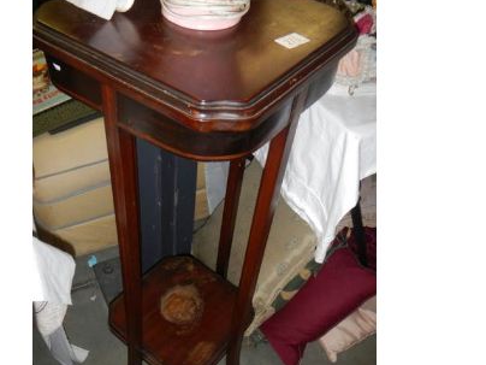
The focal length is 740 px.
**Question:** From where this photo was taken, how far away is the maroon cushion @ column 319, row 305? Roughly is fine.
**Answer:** About 2.04 metres

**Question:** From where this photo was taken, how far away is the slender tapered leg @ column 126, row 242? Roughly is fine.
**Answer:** About 1.48 metres

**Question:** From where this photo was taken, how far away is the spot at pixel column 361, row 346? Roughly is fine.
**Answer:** About 2.19 metres

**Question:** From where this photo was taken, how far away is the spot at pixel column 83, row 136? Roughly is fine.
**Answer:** About 1.99 metres

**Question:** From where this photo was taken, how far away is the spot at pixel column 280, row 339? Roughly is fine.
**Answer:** About 2.10 metres

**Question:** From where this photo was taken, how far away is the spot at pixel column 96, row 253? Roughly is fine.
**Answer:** About 2.38 metres

